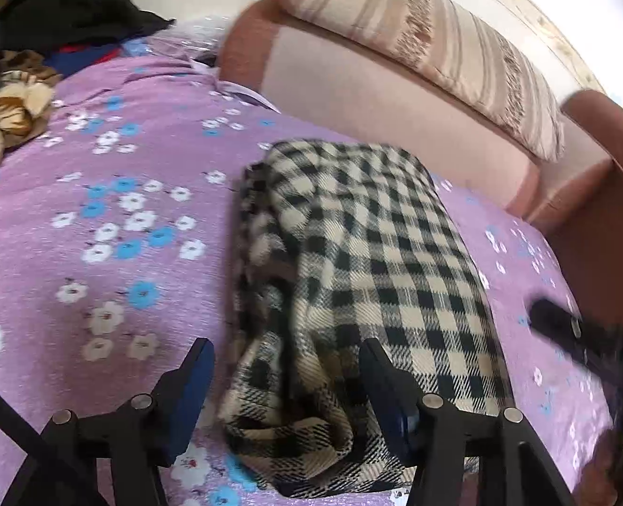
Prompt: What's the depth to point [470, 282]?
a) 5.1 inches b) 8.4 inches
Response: b

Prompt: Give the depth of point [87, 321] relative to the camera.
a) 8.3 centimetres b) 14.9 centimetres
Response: b

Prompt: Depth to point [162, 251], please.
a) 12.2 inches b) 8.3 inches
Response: b

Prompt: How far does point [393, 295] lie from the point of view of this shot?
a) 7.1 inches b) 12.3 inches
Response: a

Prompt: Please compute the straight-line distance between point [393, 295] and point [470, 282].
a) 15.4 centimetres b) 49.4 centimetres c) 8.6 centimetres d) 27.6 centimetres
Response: c

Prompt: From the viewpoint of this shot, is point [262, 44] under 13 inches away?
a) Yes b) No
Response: b

